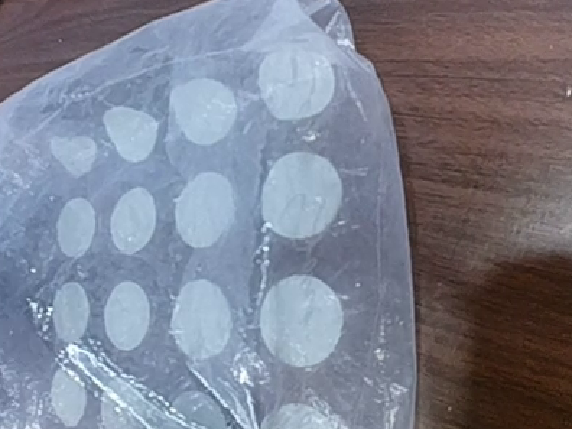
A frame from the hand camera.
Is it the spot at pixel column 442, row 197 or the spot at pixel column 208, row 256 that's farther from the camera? the spot at pixel column 208, row 256
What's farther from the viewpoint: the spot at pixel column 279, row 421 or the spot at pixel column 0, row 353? the spot at pixel column 0, row 353
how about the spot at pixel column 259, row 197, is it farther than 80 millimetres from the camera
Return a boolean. true
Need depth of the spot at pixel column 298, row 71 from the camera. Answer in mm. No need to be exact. 164 millimetres
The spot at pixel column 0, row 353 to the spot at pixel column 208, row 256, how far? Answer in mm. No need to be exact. 123 millimetres
